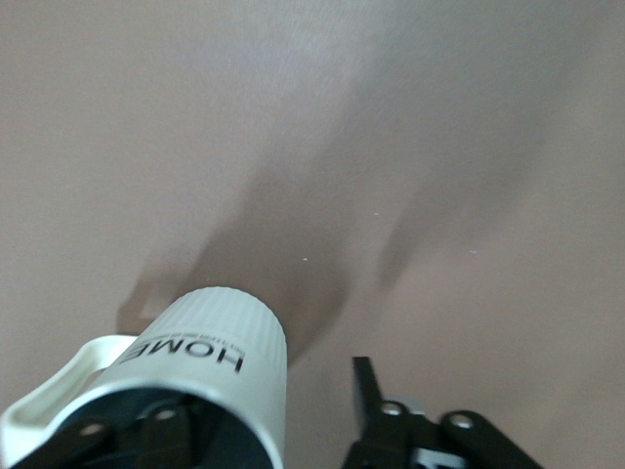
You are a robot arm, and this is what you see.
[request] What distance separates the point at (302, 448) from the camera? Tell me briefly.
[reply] The point at (302, 448) is at a depth of 8.9 inches.
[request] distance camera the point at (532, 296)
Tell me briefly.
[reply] The scene depth at the point at (532, 296) is 8.4 inches.
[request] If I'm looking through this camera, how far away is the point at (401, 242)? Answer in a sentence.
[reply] The point at (401, 242) lies at roughly 8.1 inches from the camera.
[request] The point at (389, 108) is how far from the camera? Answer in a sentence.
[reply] Along the camera's viewing axis, the point at (389, 108) is 7.5 inches out.
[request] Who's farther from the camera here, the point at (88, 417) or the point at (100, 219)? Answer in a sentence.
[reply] In terms of distance to the camera, between the point at (88, 417) and the point at (100, 219) the larger belongs to the point at (100, 219).
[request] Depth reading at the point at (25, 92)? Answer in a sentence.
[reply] Measured from the camera, the point at (25, 92) is 7.3 inches away.
